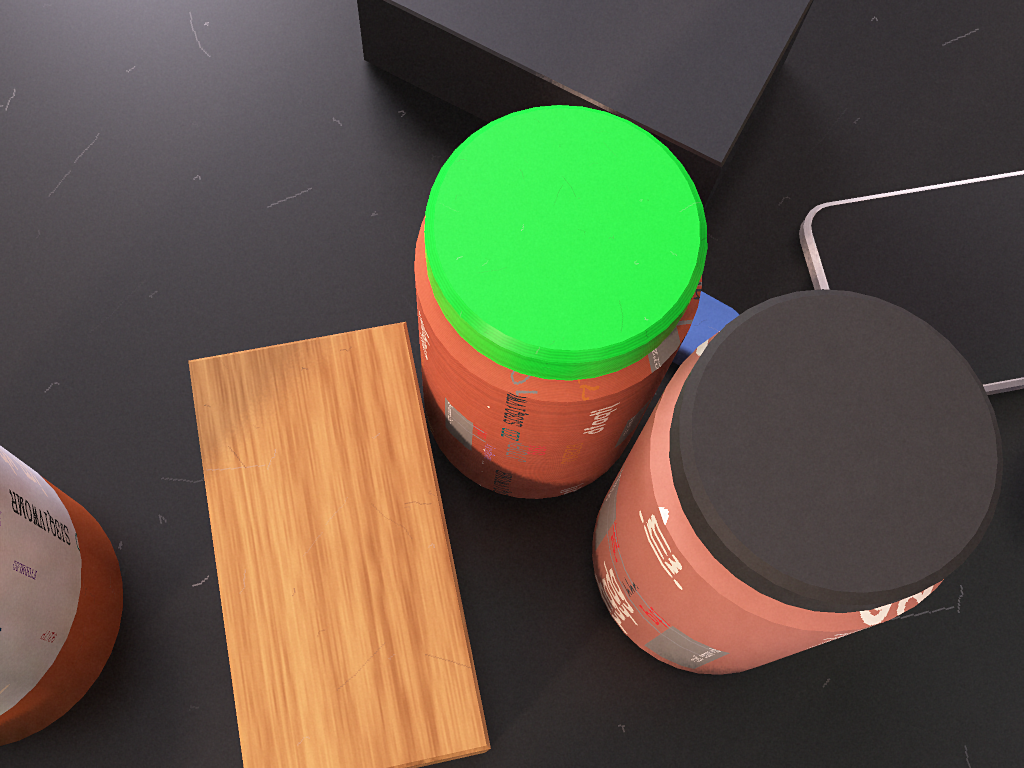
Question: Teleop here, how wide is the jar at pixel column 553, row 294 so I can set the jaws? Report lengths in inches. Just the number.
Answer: 2.4

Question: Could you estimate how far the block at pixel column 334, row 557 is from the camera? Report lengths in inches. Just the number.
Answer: 11.3

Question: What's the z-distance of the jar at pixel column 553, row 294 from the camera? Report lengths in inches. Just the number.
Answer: 9.5

